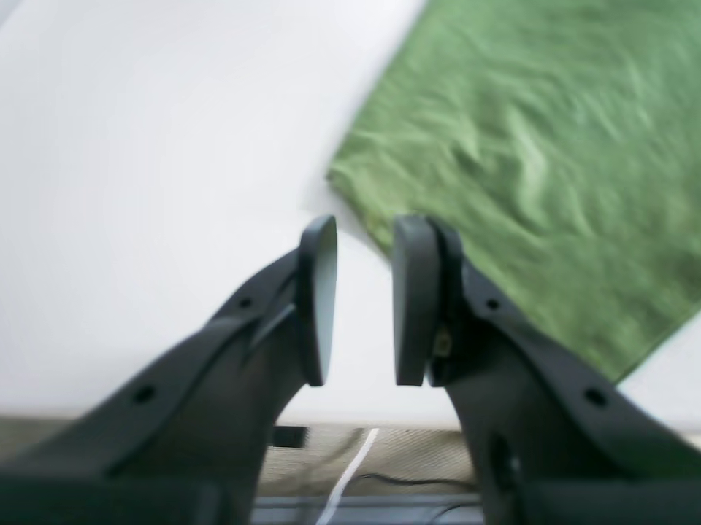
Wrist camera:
Input: Order point (317, 144) and point (139, 120) by distance to the camera: which is closest? Use a full sentence.
Output: Out of point (317, 144) and point (139, 120), closest to the camera is point (317, 144).
Input: Of point (676, 412) and point (62, 404), which is a longer way from the camera? Use a full sentence.
Output: Ranking point (676, 412) and point (62, 404) by depth, the farther comes out as point (62, 404).
Input: Point (98, 68) vs point (60, 403): is the first one farther from the camera? Return a boolean.
Output: true
Input: Camera distance of point (207, 154)? Use a full sentence.
Output: Point (207, 154) has a depth from the camera of 26.3 cm.
